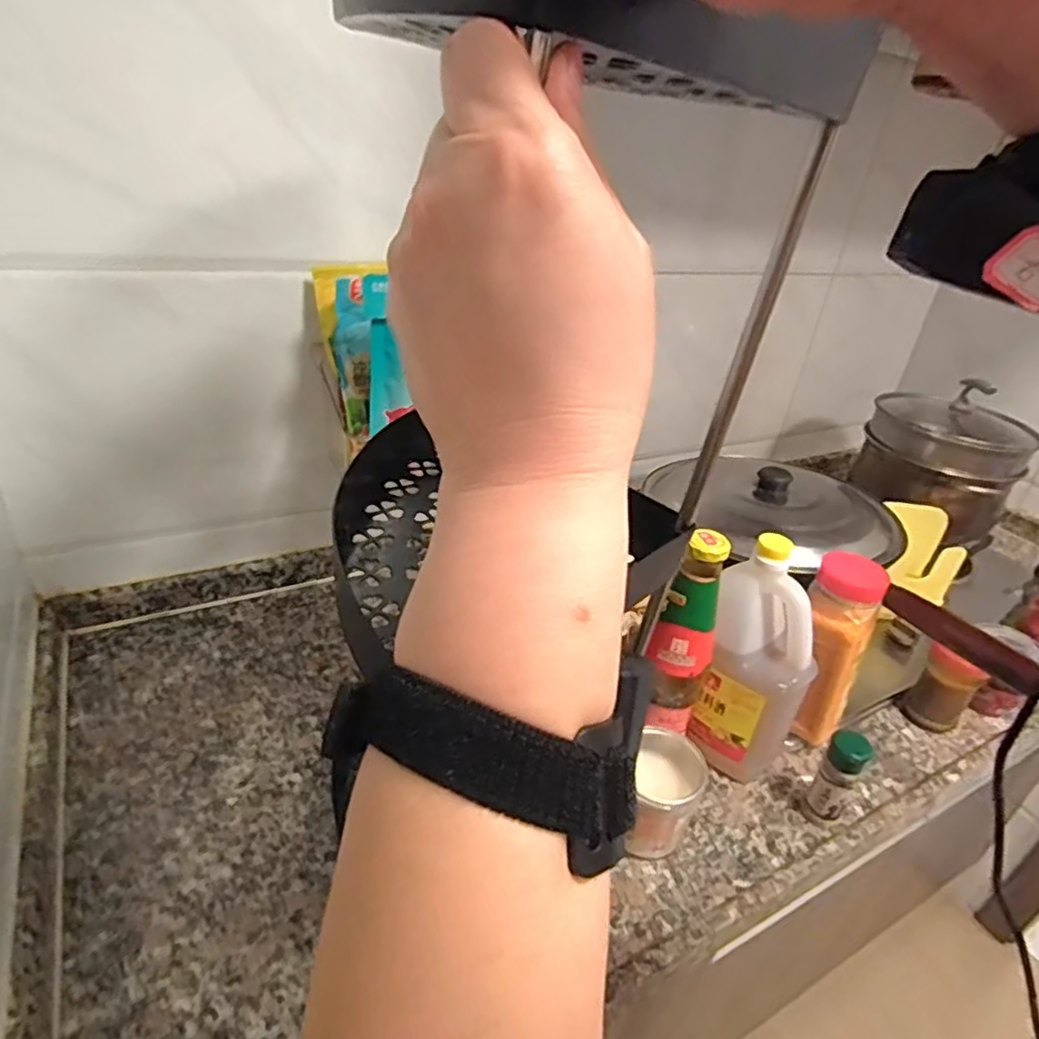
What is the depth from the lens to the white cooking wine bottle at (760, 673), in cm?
63.4
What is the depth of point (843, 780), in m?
0.60
